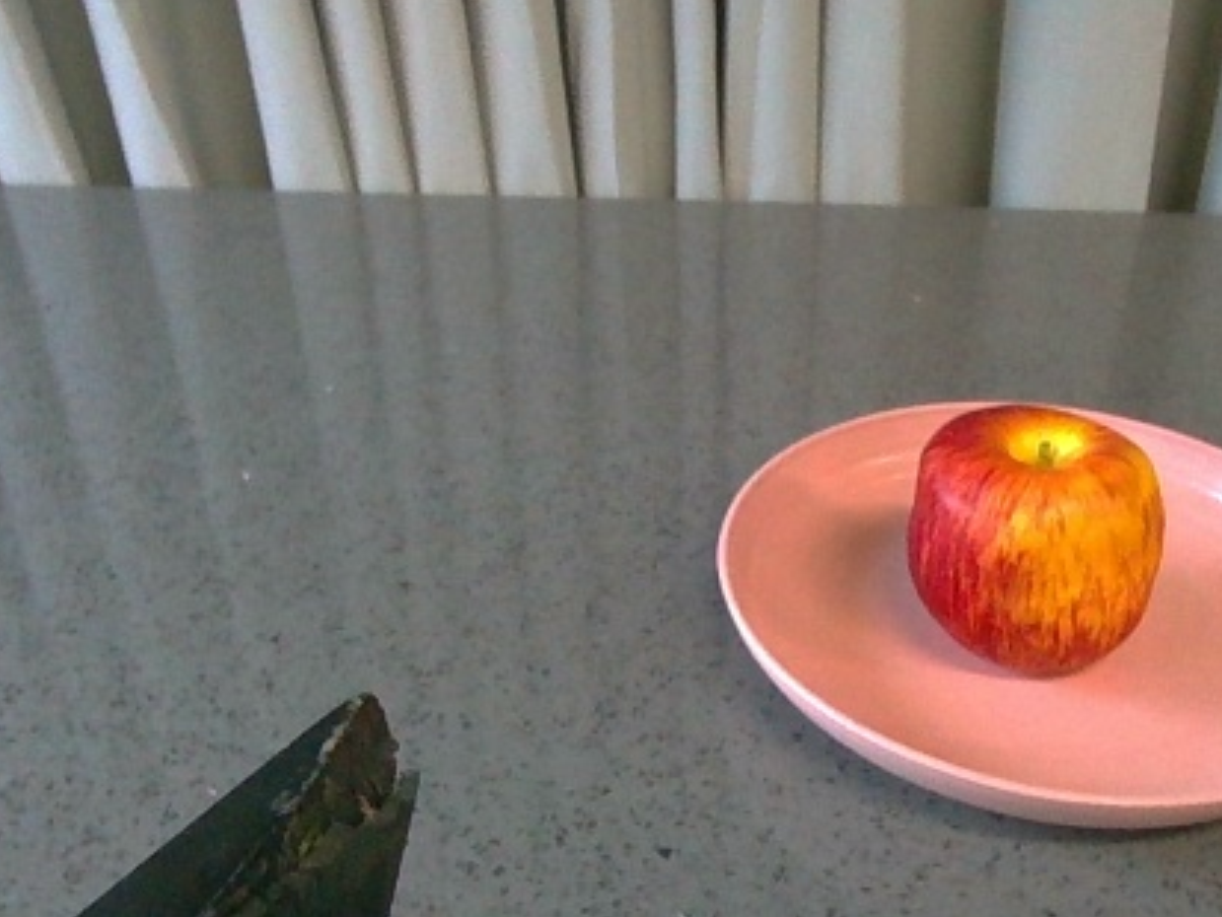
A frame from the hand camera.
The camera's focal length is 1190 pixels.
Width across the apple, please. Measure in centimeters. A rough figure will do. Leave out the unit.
7
